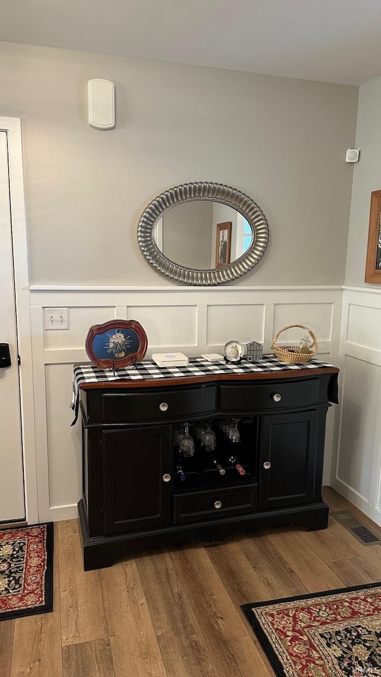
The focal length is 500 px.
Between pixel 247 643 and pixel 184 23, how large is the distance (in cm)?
258

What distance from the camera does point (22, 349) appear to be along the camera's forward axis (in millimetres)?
2602

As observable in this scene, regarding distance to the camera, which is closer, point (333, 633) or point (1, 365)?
point (333, 633)

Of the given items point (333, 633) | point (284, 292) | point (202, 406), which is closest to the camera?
point (333, 633)

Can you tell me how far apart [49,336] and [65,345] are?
0.09m

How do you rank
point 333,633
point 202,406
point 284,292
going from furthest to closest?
1. point 284,292
2. point 202,406
3. point 333,633

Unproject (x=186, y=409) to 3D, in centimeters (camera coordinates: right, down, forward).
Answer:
(-2, 35, 244)

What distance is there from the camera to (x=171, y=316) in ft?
9.25

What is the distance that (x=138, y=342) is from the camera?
103 inches

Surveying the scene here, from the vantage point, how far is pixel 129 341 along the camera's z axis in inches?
102

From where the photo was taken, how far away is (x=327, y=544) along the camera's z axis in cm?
266

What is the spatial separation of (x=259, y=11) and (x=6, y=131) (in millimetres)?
1267

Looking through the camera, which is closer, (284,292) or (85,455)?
(85,455)

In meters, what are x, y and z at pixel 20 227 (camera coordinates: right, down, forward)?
(-0.85, -0.55, 2.50)

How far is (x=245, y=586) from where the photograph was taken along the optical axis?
2311 millimetres

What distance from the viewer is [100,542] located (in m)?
2.40

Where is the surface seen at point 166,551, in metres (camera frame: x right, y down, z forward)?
(-0.12, 1.09, 2.57)

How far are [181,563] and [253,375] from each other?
39.0 inches

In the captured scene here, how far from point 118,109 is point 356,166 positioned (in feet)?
4.66

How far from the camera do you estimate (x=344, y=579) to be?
7.80 ft

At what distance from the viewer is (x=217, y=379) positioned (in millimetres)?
2473

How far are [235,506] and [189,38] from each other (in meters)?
2.29

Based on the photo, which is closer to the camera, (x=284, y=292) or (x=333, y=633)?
(x=333, y=633)
